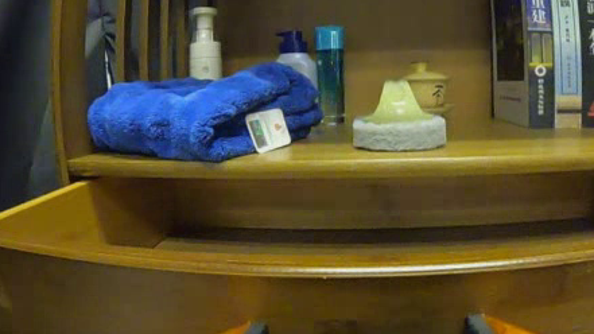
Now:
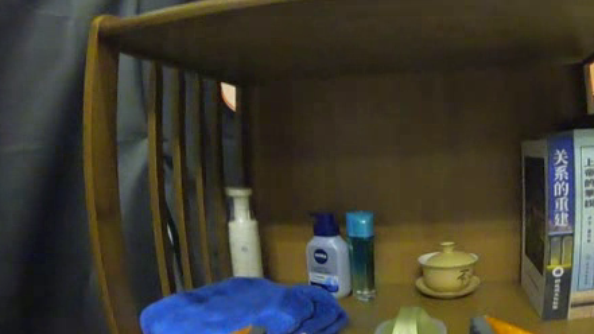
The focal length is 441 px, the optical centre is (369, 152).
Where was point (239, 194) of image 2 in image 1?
[203, 13]
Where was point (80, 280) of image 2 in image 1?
[25, 169]
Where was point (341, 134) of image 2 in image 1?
out of view
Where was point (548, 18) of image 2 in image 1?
out of view
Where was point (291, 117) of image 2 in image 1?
out of view
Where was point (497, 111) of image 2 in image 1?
out of view
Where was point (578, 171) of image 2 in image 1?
out of view
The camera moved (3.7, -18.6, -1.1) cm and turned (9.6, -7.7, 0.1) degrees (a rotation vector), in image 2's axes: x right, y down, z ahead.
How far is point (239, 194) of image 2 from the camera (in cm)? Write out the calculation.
Same point in image 1: (203, 13)
Lens distortion: too large to triangulate
Estimated depth ~ 61.1 cm
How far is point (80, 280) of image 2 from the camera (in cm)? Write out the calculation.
Same point in image 1: (25, 169)
Lens distortion: too large to triangulate
Estimated depth ~ 90.9 cm
